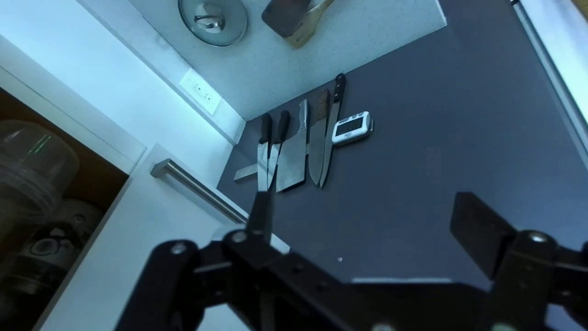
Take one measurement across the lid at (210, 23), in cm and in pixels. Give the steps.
Actual size ≈ 15.9 cm
Edges: (184, 23), (246, 23)
Size in the image = 246 − 184 = 62 px
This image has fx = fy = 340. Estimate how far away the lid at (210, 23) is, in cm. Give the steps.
Distance from the camera = focal length × actual size / size in the image = 340 × 15.9 / 62 = 87.2 cm
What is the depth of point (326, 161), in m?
0.68
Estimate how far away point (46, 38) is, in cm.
67.9
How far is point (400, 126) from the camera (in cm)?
63.3
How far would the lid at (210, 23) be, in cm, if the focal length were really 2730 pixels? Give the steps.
Distance from the camera = focal length × actual size / size in the image = 2730 × 15.9 / 62 = 700.1 cm
